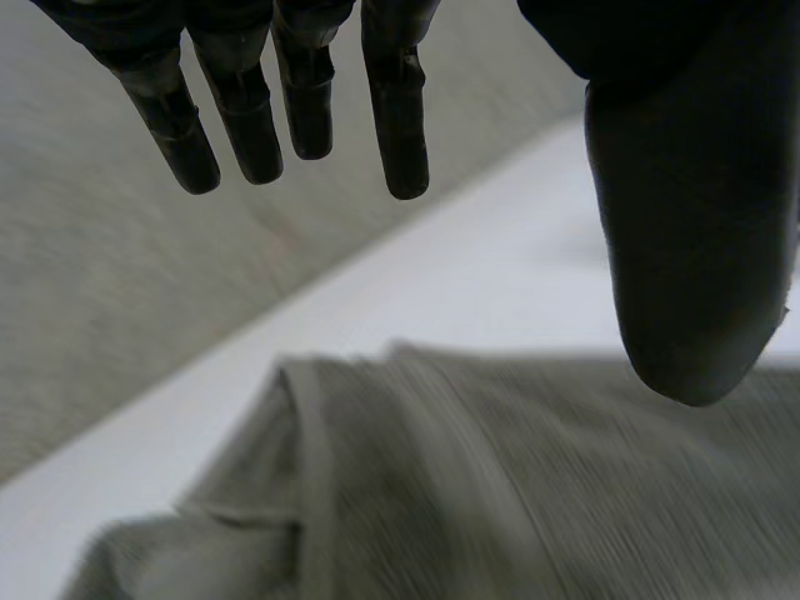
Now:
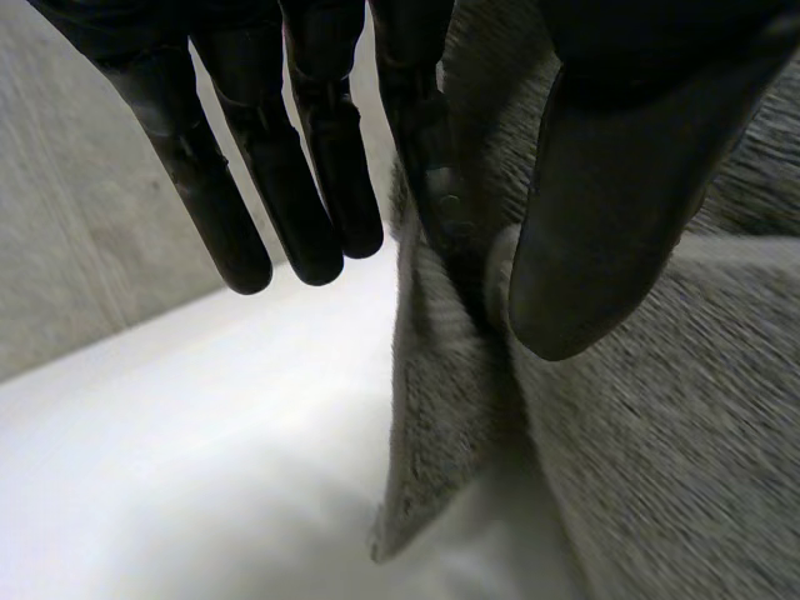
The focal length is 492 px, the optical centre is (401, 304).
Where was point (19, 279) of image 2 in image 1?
[208, 263]
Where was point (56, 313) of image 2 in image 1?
[238, 288]
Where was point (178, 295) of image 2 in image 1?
[327, 260]
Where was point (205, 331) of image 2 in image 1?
[370, 293]
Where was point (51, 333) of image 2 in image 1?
[237, 305]
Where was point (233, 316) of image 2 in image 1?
[389, 277]
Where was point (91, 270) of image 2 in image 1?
[259, 248]
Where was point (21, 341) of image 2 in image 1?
[217, 315]
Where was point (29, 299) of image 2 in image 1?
[217, 279]
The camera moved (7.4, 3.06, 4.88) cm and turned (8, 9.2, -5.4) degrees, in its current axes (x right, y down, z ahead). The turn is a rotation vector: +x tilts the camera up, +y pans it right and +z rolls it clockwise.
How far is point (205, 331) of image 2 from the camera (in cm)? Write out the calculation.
Match in image 1: (370, 293)
Lens distortion: small
Without the rotation = (370, 293) rotated by (-8, -9.2, 5.4) degrees = (287, 356)
Shift in x = 287 - 205 = 82 px
Pixels from centre = 287 - 401 = -114 px
Depth = (focal length * move right - pixels from centre * move ahead) / shift = (492 * 7.4 - (-114) * 4.88) / 82 = (3640.8 - (-556.32)) / 82 = 4197.12 / 82 = 51.2 cm
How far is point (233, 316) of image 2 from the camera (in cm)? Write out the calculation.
Match in image 1: (389, 277)
Lens distortion: small
Without the rotation = (389, 277) rotated by (-8, -9.2, 5.4) degrees = (308, 341)
Shift in x = 308 - 233 = 75 px
Pixels from centre = 308 - 401 = -93 px
Depth = (focal length * move right - pixels from centre * move ahead) / shift = (492 * 7.4 - (-93) * 4.88) / 75 = (3640.8 - (-453.84)) / 75 = 4094.64 / 75 = 54.6 cm
